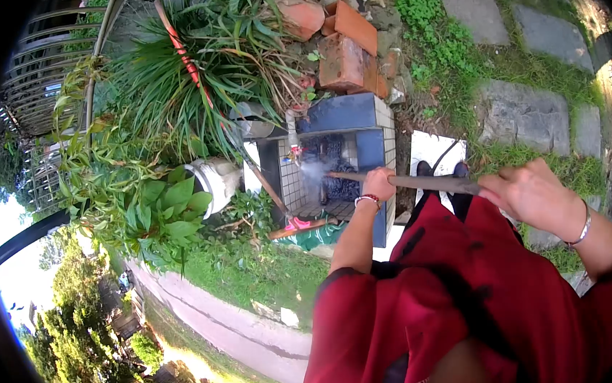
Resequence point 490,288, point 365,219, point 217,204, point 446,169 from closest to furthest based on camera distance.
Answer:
point 490,288, point 365,219, point 217,204, point 446,169

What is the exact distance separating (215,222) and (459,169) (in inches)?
58.43

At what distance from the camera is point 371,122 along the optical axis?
0.68 metres

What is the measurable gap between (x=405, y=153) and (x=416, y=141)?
0.10 m

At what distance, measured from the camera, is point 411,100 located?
0.96 meters

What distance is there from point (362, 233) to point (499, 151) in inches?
50.05

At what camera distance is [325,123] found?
75.4 centimetres

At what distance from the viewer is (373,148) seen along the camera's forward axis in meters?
0.84

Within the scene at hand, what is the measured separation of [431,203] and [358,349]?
0.51 meters

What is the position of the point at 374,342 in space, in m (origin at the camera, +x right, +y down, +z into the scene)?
(0.065, 0.151, 0.177)

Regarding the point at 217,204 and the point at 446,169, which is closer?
the point at 217,204

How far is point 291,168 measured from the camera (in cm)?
122.8

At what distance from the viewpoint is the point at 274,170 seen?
3.767ft

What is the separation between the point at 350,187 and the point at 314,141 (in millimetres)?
339

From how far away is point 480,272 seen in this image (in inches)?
7.29

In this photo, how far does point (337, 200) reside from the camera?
1.28m

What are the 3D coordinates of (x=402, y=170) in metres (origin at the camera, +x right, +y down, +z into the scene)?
(0.568, -0.125, 1.225)

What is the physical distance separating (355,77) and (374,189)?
0.43m

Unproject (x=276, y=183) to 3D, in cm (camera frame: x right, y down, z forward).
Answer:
(-15.0, -4.3, 114.5)

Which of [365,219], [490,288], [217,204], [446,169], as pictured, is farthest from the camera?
[446,169]

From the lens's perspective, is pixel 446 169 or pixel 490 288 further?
pixel 446 169

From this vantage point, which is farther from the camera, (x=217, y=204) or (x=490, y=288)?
(x=217, y=204)

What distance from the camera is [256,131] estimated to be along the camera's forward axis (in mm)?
790
